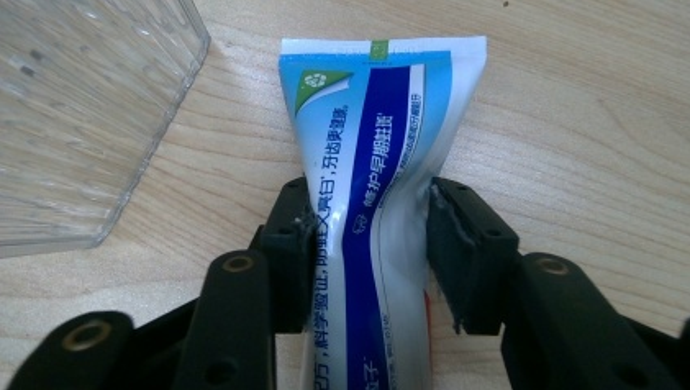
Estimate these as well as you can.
Comparing the spot at pixel [104, 258] with the spot at pixel [92, 59], the object at greater depth is the spot at pixel [104, 258].
The spot at pixel [372, 317] is at a depth of 3.0 inches.
Seen from the camera, the spot at pixel [646, 110] lies at a depth of 4.7 inches.
The spot at pixel [363, 223] has a depth from the camera of 3.1 inches.
The range from the camera to the spot at pixel [59, 166] is 3.1 inches.
From the lens, the spot at pixel [31, 325] is about 4.1 inches away.
